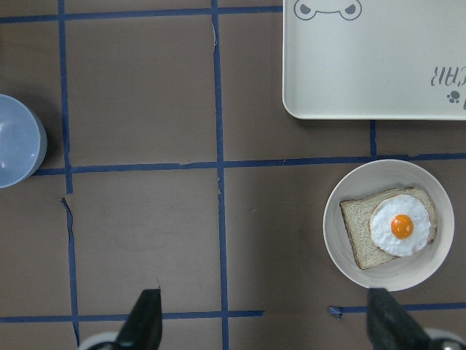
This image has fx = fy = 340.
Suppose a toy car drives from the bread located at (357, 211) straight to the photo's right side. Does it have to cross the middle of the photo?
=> No
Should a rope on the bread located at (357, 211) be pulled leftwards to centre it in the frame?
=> Yes
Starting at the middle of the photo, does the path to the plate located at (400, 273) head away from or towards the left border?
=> Away from
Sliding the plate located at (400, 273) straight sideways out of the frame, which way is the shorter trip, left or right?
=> Right
